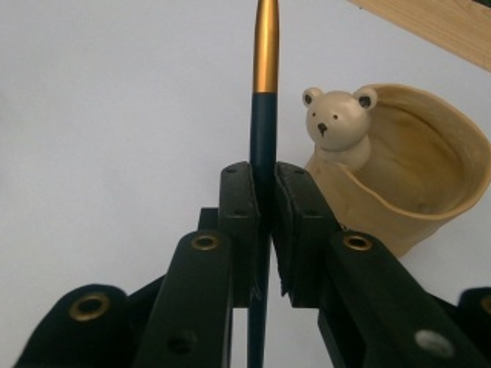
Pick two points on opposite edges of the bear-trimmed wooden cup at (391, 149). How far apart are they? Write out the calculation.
True size ≈ 6.7 cm
Edge pixels: (352, 92), (443, 223)
Apparent size = √((443 - 352)² + (223 - 92)²) = 160 px
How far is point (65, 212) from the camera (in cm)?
24.9
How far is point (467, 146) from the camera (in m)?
0.16
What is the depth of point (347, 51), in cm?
28.9
